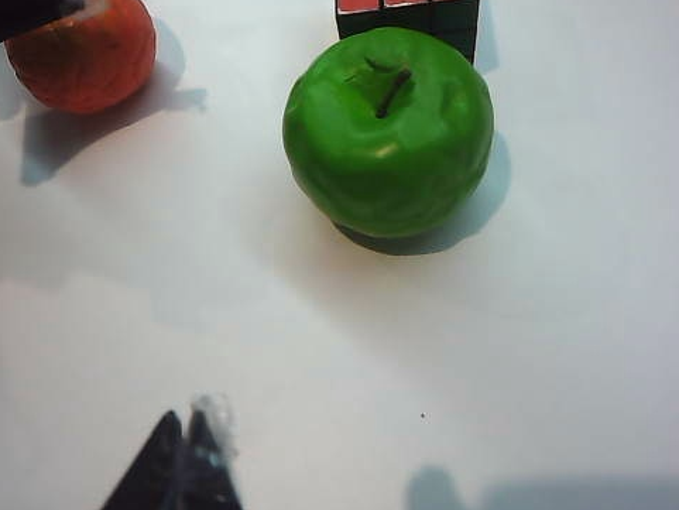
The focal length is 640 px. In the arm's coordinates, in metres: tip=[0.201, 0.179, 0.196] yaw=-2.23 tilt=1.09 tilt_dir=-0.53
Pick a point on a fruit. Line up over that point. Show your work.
Fruit: at (81, 62)
Going straight down, the gripper lands at: (332, 499)
Offset right in the image: about -0.100 m
Offset up in the image: about 0.172 m
Image right, in the arm's axes = (cos(yaw), sin(yaw)) = (cos(-2.23), sin(-2.23)) = (-0.612, -0.790)
Image up, in the arm's axes = (-sin(yaw), cos(yaw)) = (0.790, -0.612)
Move = offset right * image right + offset up * image up = -0.100 * (-0.612, -0.790) + 0.172 * (0.790, -0.612) = (0.197, -0.026) m
Goal = tip + move = (0.201, 0.179) + (0.197, -0.026) = (0.398, 0.153) m
Length of the move = sqrt(0.197^2 + (-0.026)^2) = 0.199 m
Lined up already (within 0.02 m)? 0.199 >= 0.02, so no
